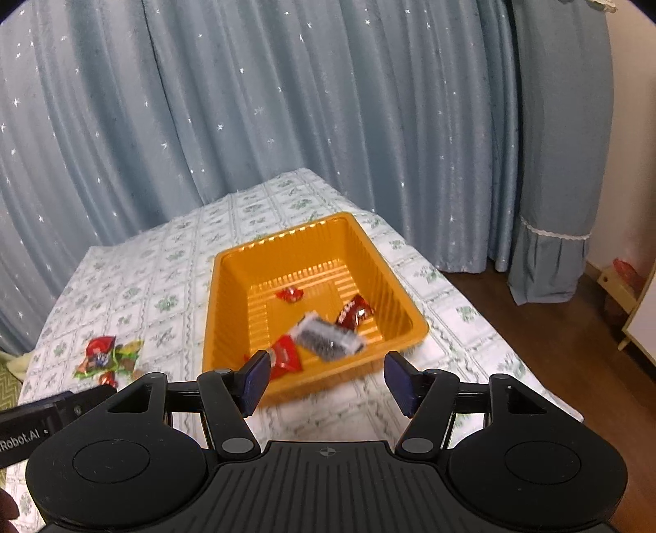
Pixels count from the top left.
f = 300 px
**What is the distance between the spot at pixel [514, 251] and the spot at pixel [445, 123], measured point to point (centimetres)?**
65.5 cm

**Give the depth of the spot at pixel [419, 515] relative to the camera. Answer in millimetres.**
38 mm

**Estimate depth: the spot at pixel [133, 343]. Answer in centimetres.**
41.4 cm

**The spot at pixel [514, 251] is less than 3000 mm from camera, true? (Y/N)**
Y

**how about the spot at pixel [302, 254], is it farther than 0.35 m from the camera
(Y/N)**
Y

